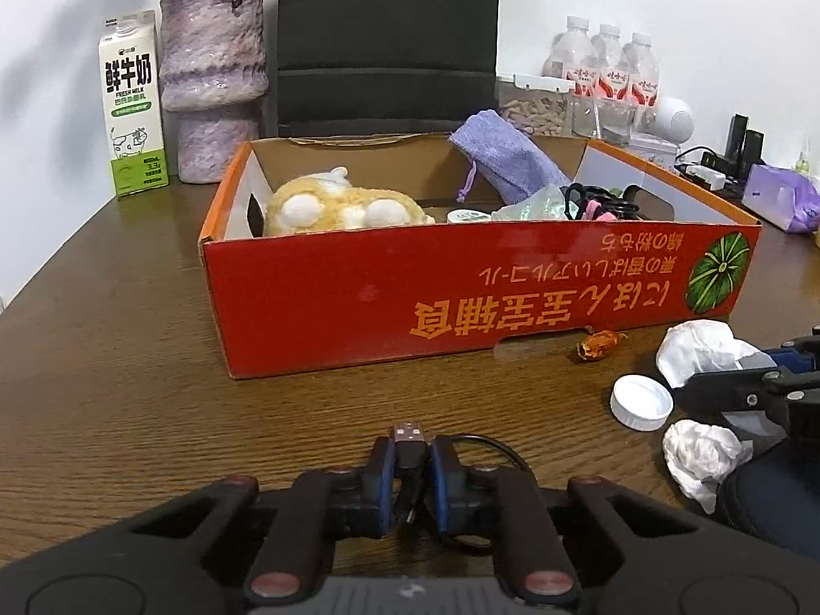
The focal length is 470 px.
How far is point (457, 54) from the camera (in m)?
0.474
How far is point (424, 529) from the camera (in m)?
0.151
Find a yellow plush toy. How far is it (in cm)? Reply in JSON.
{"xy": [322, 201], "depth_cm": 26.9}
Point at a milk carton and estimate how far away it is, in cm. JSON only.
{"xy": [127, 49], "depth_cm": 39.7}
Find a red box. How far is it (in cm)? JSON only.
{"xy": [300, 302], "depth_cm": 19.4}
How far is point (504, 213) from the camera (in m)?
0.296
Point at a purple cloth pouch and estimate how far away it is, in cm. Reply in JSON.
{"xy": [516, 167], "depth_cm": 35.2}
